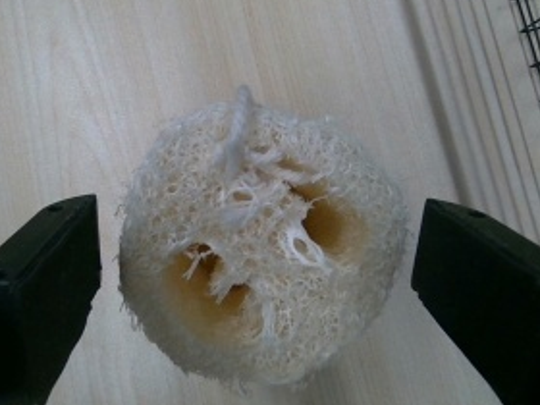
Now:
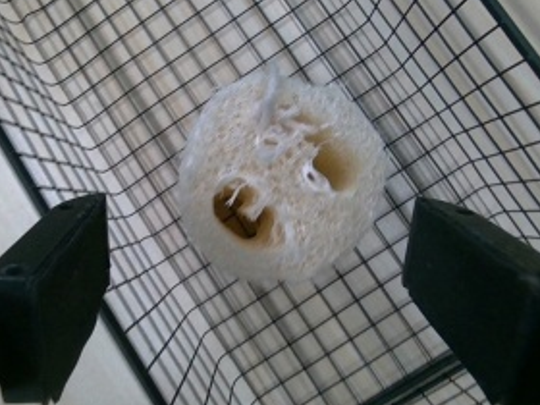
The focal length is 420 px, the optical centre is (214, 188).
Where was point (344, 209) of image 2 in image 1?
moved
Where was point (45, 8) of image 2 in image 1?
out of view
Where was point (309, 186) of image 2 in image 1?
moved
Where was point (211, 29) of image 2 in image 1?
out of view
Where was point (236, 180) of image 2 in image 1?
moved
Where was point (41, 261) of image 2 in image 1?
on the gripper
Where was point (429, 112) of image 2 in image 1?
out of view
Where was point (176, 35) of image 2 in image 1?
out of view
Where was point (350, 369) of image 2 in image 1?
out of view
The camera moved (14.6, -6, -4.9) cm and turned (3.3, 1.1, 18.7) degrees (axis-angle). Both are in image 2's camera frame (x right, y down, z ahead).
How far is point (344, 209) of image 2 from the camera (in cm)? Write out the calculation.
Same point in image 1: it moved, so can't triangulate
Depth ≈ 12.1 cm
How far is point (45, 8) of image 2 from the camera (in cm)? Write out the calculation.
Same point in image 1: out of view, so can't triangulate
Depth ≈ 21.5 cm
